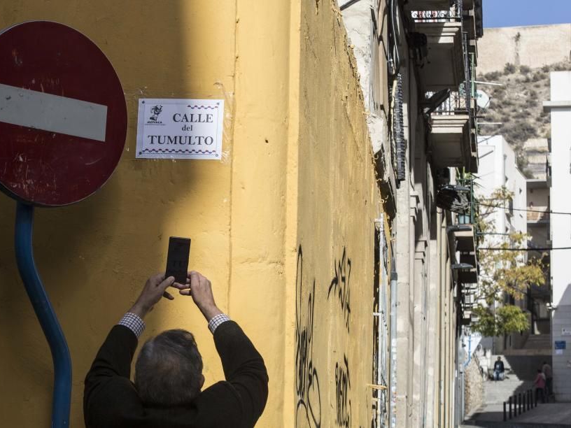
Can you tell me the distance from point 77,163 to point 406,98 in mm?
11565

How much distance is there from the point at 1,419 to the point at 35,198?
3.67 ft

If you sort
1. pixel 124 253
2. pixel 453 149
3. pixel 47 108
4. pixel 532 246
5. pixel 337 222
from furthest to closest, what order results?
pixel 532 246 → pixel 453 149 → pixel 337 222 → pixel 124 253 → pixel 47 108

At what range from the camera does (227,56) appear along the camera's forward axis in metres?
4.41

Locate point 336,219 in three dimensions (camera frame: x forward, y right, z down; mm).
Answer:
(5844, 278, 33)

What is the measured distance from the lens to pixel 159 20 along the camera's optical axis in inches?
177

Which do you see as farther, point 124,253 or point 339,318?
point 339,318

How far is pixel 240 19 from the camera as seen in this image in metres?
4.41

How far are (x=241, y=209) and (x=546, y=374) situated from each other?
143ft

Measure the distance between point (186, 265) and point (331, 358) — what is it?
195cm

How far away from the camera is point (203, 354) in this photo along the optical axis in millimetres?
4228

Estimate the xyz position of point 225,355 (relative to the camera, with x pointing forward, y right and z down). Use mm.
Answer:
(3440, -193, 458)

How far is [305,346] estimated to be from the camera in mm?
4585

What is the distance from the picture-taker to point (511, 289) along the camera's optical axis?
40990 millimetres

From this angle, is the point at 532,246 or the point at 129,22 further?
the point at 532,246

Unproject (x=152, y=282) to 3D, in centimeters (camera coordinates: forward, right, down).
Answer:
(368, -46, 24)

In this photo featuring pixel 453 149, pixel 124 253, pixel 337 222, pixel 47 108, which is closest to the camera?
pixel 47 108

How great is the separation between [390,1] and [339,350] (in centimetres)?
688

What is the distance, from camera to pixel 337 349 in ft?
19.5

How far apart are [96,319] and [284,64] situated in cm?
129

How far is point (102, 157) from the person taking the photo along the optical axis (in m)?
3.86

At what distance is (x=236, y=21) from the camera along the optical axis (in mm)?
4418

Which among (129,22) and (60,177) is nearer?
(60,177)
